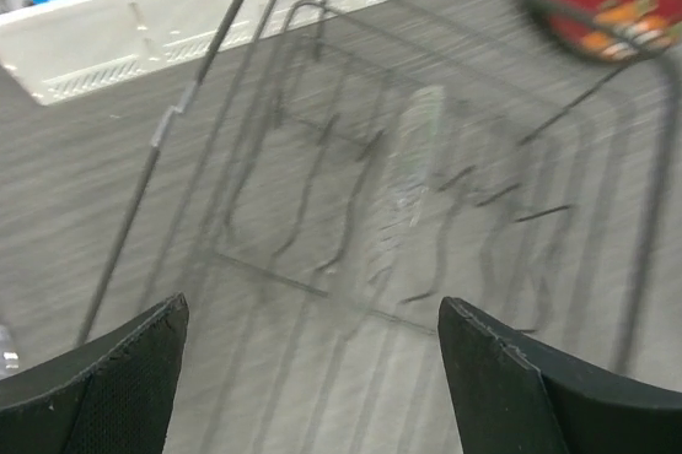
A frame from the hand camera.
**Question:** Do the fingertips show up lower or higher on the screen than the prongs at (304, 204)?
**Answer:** lower

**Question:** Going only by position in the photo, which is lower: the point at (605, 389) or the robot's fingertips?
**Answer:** the point at (605, 389)

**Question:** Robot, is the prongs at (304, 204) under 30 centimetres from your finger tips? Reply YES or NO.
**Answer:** YES

